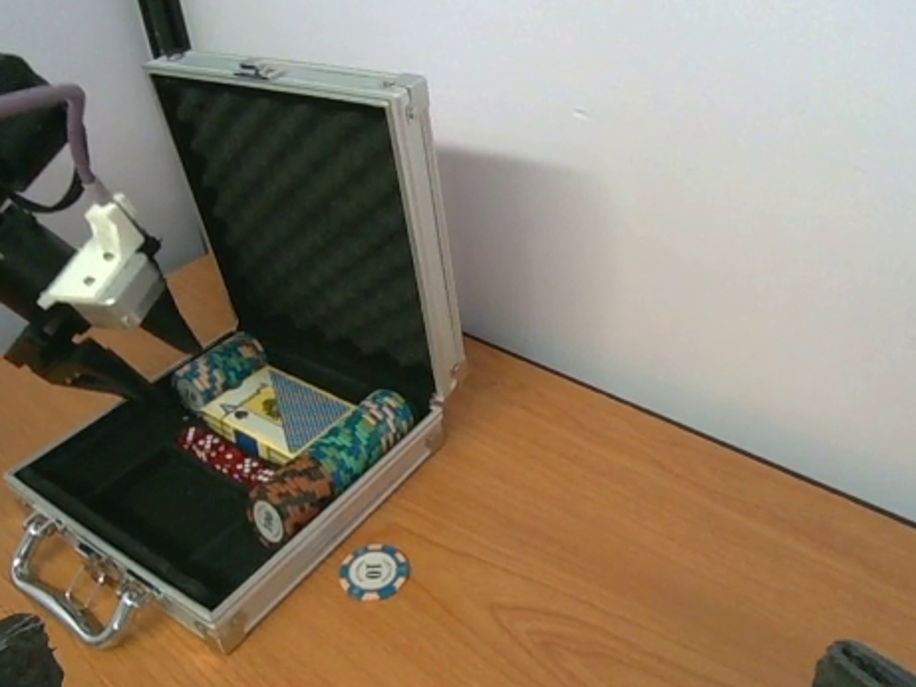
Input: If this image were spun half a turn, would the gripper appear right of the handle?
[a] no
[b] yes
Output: a
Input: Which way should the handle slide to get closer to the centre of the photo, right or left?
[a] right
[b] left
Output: a
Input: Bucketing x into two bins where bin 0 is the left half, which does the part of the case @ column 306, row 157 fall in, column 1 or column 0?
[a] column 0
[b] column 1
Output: a
